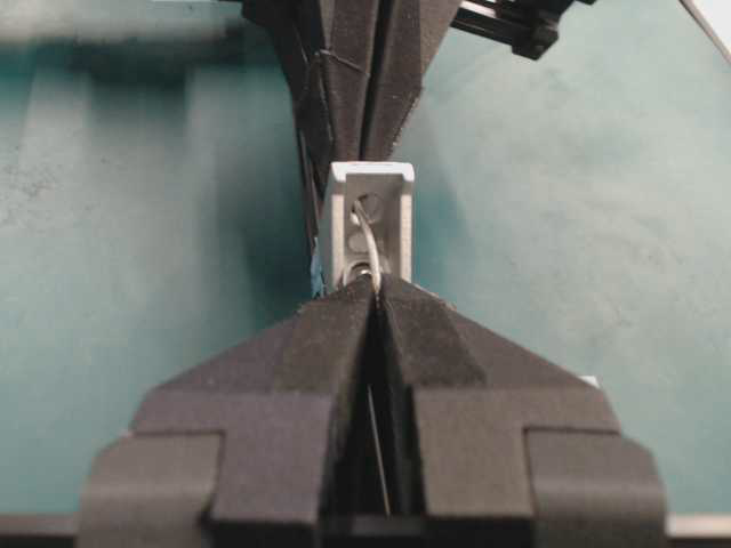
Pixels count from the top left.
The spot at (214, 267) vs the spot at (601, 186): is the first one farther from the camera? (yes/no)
no
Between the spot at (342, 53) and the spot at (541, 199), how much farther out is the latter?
By about 8.8 cm.
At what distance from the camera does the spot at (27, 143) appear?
The spot at (27, 143) sits about 24.3 cm away.
